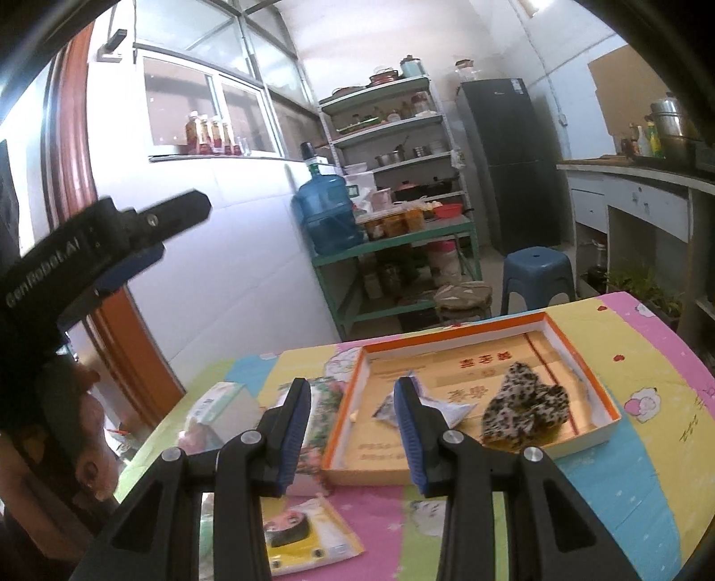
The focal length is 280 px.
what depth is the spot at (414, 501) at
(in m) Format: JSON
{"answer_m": 0.20}
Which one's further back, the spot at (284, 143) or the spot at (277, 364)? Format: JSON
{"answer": "spot at (284, 143)"}
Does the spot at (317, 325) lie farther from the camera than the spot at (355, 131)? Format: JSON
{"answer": false}
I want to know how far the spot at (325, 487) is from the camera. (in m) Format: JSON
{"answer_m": 0.23}
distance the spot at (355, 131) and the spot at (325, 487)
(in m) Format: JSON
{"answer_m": 2.45}
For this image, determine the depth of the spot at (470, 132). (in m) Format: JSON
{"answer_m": 1.81}
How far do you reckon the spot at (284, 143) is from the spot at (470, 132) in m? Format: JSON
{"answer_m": 1.55}
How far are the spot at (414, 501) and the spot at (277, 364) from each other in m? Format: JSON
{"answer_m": 0.40}
